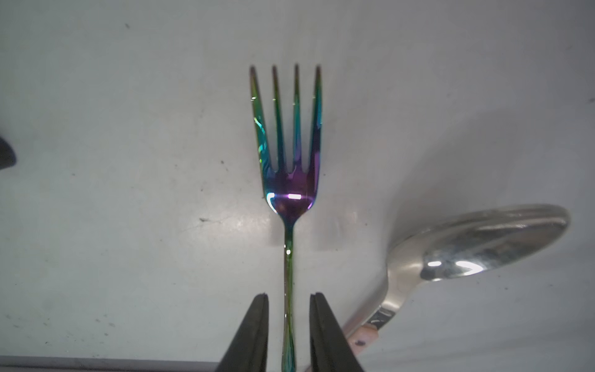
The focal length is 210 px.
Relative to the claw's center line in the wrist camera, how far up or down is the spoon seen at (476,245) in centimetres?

Roughly 2.6 centimetres up.

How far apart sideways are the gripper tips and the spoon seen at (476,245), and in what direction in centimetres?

Around 7.9 centimetres to the right.

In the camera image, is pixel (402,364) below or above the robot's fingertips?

Pixel (402,364) appears below the robot's fingertips in the camera image.

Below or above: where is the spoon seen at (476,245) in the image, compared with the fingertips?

The spoon seen at (476,245) appears above the fingertips in the image.

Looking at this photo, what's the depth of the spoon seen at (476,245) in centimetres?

Its depth is about 9.0 centimetres.

